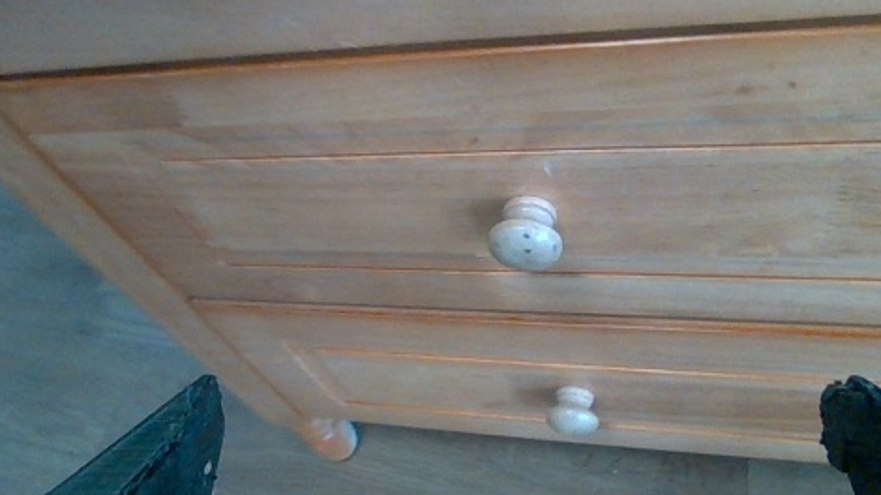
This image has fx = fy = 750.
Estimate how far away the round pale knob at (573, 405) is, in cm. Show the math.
Physical size ≈ 2.3 cm
Endpoints: (573, 387), (573, 435)
Size in pixels = 435 - 387 = 48 px
Depth = focal length × physical size / size in pixels = 750 × 2.3 / 48 = 35.9 cm
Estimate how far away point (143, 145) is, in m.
0.26
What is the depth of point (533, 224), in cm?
23.6
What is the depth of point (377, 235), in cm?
28.2
